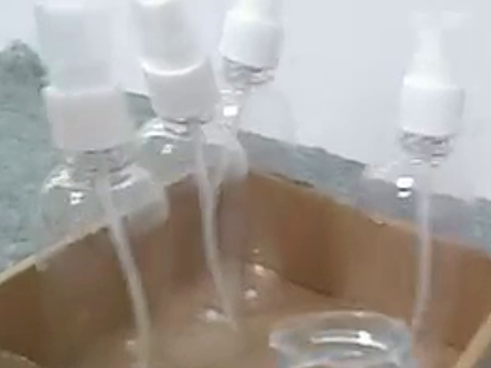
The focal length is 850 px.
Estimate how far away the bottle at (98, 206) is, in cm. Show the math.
Real size ≈ 4.3 cm
Edges: (40, 206), (166, 206)
Apparent size = 166 − 40 = 126 px
Depth = focal length × real size / apparent size = 850 × 4.3 / 126 = 29.0 cm
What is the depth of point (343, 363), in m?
0.12
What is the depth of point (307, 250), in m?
0.38
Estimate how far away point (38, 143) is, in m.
0.47
